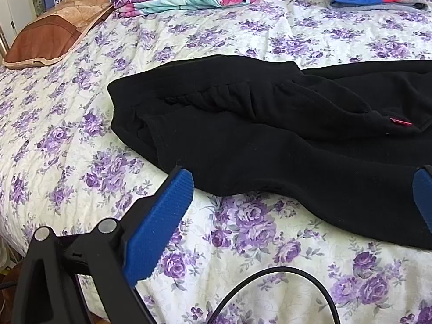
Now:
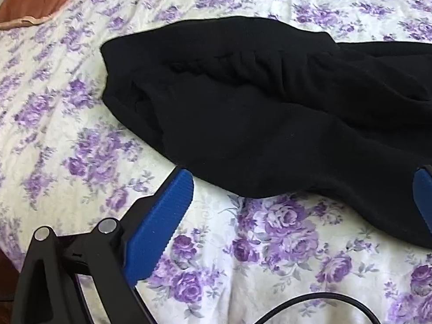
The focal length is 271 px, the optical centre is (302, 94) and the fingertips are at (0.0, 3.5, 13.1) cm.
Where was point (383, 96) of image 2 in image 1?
[331, 113]
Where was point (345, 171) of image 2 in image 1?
[299, 175]
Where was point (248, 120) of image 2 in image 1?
[224, 139]
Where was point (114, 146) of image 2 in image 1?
[122, 163]
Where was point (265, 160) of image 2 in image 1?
[235, 168]
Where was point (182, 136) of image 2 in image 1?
[172, 153]
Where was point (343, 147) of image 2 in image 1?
[298, 157]
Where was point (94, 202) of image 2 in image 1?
[106, 205]
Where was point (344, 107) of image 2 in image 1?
[301, 125]
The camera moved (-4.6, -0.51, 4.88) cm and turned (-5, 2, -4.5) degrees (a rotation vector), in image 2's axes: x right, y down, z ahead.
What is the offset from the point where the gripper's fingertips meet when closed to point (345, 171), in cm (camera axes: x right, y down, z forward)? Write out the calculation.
Same point in image 1: (299, 175)
Lens distortion: small
Corrected for the turn = (299, 175) rotated by (5, -2, 4.5) degrees = (284, 149)
Disparity in x = 284 − 345 = -61 px
Pixels from centre = 284 − 302 = -18 px
Depth = (focal length × move right − pixels from centre × move ahead) / disparity = (271 × (-4.6) − (-18) × 4.88) / (-61) = (-1246.6 − (-87.84)) / (-61) = -1158.76 / (-61) = 19.0 cm
Right of the camera ≈ 3.1 cm
Down from the camera ≈ 5.6 cm
Offset = (right, down, depth) − fingertips = (3.1, 5.6, 19.0) − (0.0, 3.5, 13.1) = (3.1, 2.1, 5.9) cm
Between the fingers? no
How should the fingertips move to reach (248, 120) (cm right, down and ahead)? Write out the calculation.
Same point in image 1: (224, 139)
Lens distortion: too large to triangulate
Estimated depth ≈ 19.9 cm
Right of the camera = (x − centre x) × depth / focal length = (248 − 302) × 19.9 / 271 = -4.0 cm
Down from the camera = (y − centre y) × depth / focal length = (120 − 94) × 19.9 / 271 = 1.9 cm
Offset = (right, down, depth) − fingertips = (-4.0, 1.9, 19.9) − (0.0, 3.5, 13.1) = (-4.0, -1.6, 6.8) cm
Between the fingers? no
